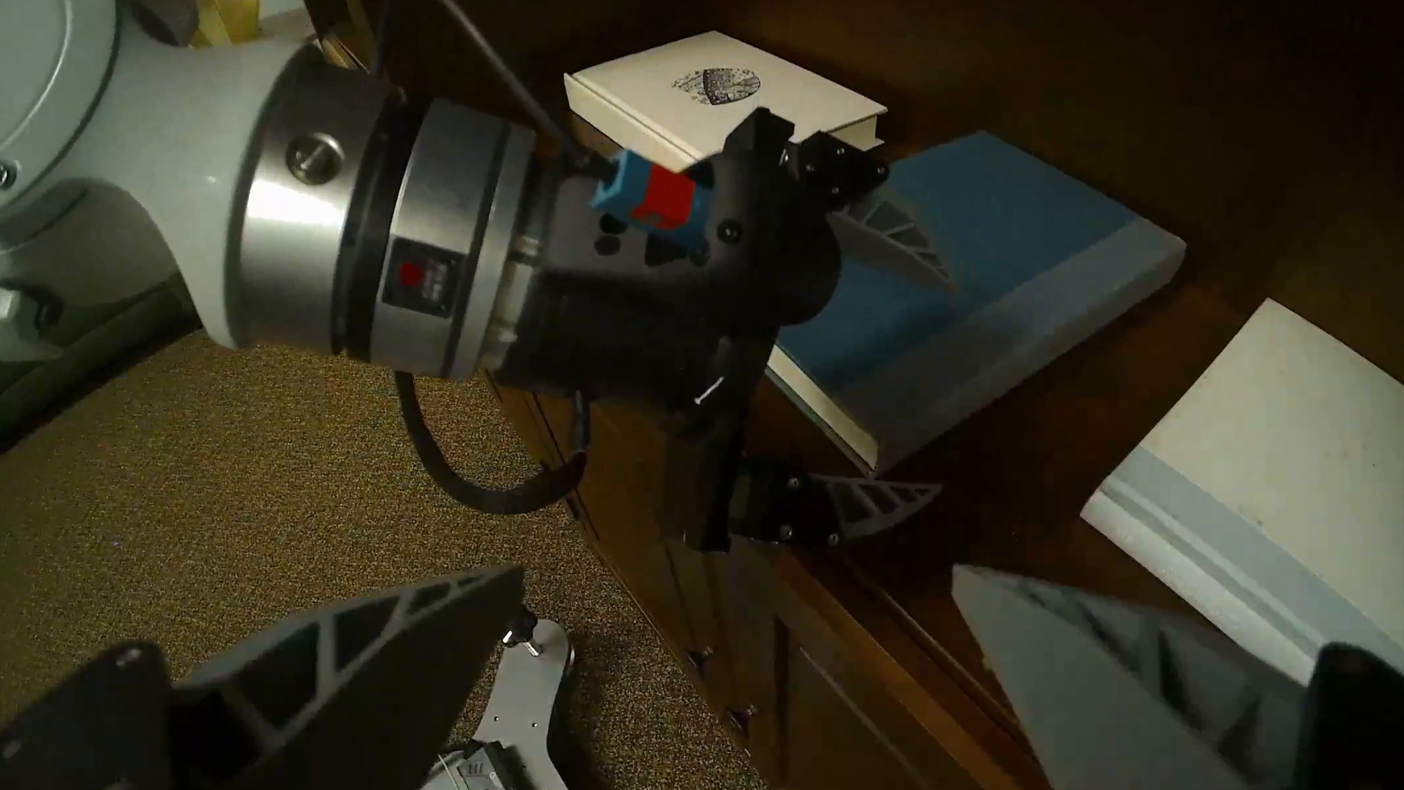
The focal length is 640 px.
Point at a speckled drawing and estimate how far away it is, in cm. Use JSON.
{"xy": [716, 83], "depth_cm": 50.7}
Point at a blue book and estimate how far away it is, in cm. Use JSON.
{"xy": [1003, 260], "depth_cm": 33.5}
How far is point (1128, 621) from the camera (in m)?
0.08
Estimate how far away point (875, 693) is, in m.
0.26
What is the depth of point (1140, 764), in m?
0.07
